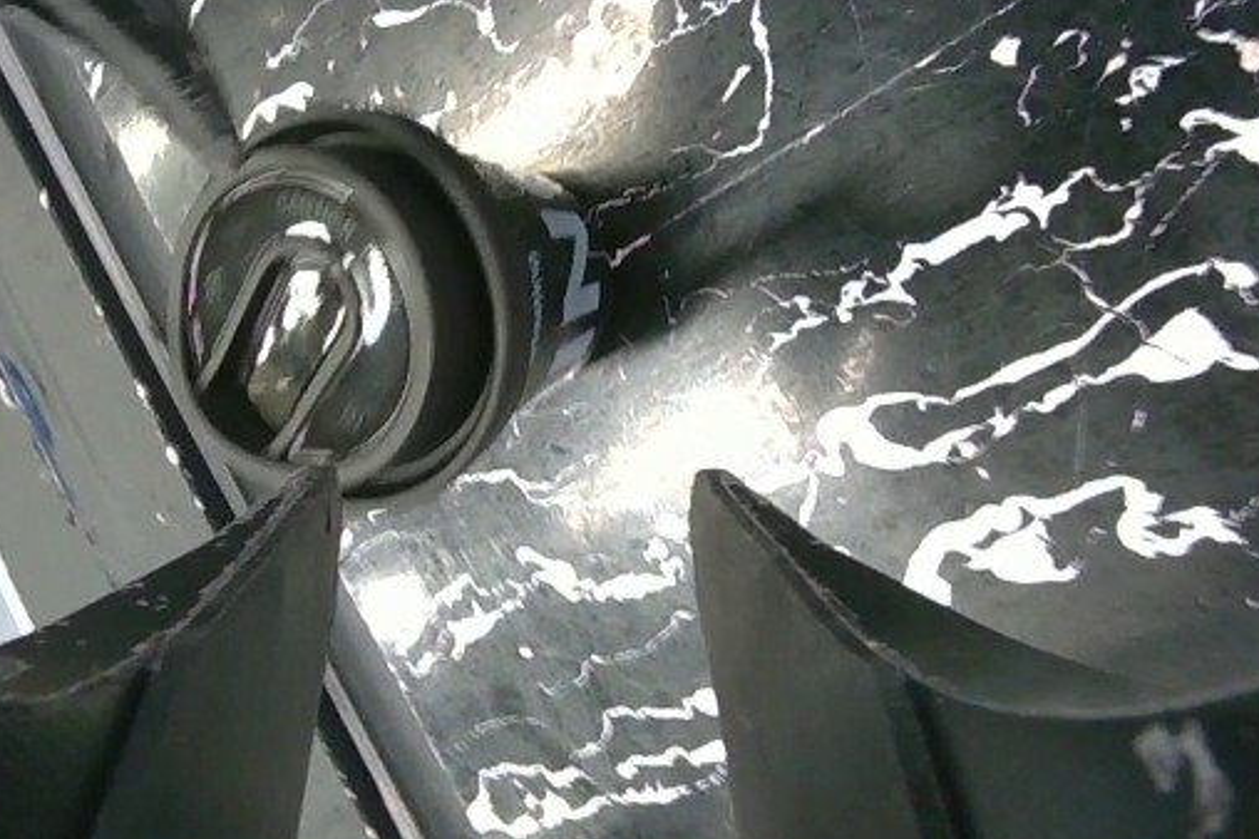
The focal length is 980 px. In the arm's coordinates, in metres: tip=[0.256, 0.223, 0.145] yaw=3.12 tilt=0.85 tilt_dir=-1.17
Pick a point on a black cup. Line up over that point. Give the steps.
Black cup: pixel (381, 291)
Going straight down, the gripper lands at: (724, 381)
Error right in the picture ≈ -0.042 m
Error up in the picture ≈ 0.029 m
Picture right, in the arm's axes = (cos(yaw), sin(yaw)) = (cos(3.12), sin(3.12)) = (-1.000, 0.022)
Picture up, in the arm's axes = (-sin(yaw), cos(yaw)) = (-0.022, -1.000)
Move = error right * picture right + error up * picture up = -0.042 * (-1.000, 0.022) + 0.029 * (-0.022, -1.000) = (0.041, -0.030) m
New position = tip + move = (0.256, 0.223) + (0.041, -0.030) = (0.297, 0.193) m
Length of the move = sqrt(0.041^2 + (-0.030)^2) = 0.051 m
Lined up before the move (within 0.02 m)? 0.051 >= 0.02, so no
